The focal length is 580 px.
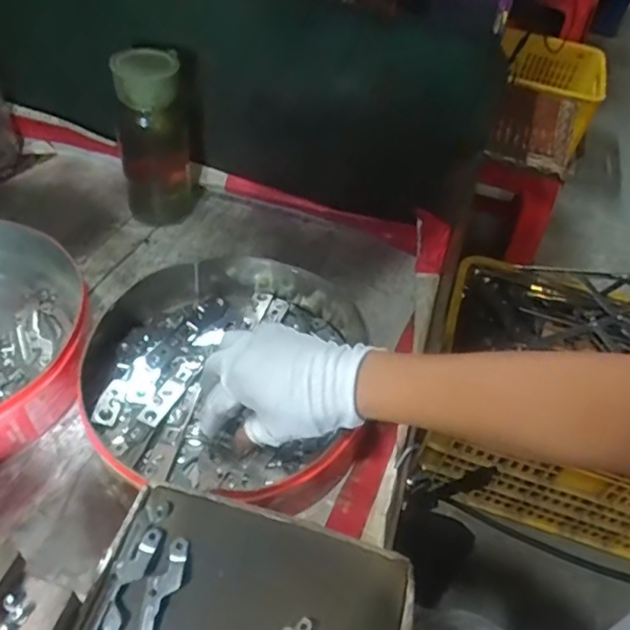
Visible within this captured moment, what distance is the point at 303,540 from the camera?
372mm

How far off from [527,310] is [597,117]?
50.82 inches

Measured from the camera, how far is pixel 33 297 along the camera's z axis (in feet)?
1.90

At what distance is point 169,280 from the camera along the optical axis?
0.57 metres

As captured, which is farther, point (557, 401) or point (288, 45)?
point (288, 45)

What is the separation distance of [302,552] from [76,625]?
137mm

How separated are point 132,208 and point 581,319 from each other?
847 millimetres

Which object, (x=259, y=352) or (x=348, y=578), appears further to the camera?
(x=259, y=352)

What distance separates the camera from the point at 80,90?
0.67 metres

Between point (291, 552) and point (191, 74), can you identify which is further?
point (191, 74)

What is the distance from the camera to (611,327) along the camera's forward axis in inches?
43.01

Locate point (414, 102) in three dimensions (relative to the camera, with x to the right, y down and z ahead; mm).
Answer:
(97, -205, 562)

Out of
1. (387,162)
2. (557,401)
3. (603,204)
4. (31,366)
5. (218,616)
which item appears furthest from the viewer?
(603,204)

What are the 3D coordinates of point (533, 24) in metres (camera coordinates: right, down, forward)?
(0.613, -0.813, 1.627)

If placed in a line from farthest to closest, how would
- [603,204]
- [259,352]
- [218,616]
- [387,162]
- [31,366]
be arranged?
1. [603,204]
2. [387,162]
3. [31,366]
4. [259,352]
5. [218,616]

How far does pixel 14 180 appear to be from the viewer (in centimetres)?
69.1

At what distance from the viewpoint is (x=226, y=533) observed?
37.1 centimetres

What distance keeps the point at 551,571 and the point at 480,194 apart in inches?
34.76

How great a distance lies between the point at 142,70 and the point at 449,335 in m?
0.74

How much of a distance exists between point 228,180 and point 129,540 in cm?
45.0

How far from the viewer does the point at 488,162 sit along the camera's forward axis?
1.16 m

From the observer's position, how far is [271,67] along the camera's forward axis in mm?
626

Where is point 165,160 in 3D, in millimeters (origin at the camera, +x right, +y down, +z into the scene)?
(-165, -170, 640)
